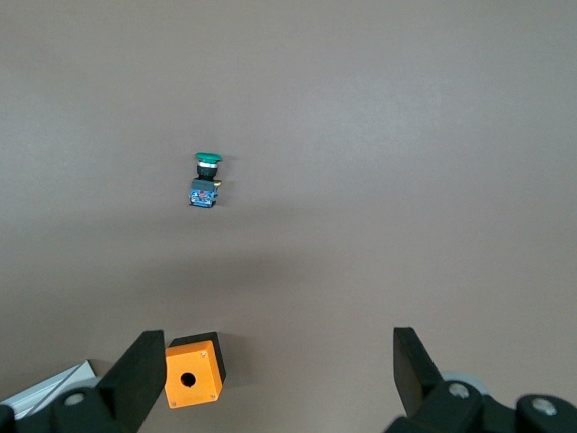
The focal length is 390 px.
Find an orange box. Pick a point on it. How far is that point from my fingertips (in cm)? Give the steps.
Where the fingertips would meet: pixel (279, 335), depth ≈ 16.4 cm
Orange box: pixel (193, 372), depth ≈ 55.1 cm
Forward = object depth − fingertip depth = 55.1 − 16.4 = 38.7 cm
Right of the fingertips ≈ -14.9 cm
Down from the fingertips ≈ 19.5 cm
Total distance = √(forward² + right² + down²) = √(38.7² + (-14.9)² + 19.5²) = 45.8 cm
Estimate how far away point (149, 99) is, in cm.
58.1
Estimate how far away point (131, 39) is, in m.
0.574
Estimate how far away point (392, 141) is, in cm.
58.4
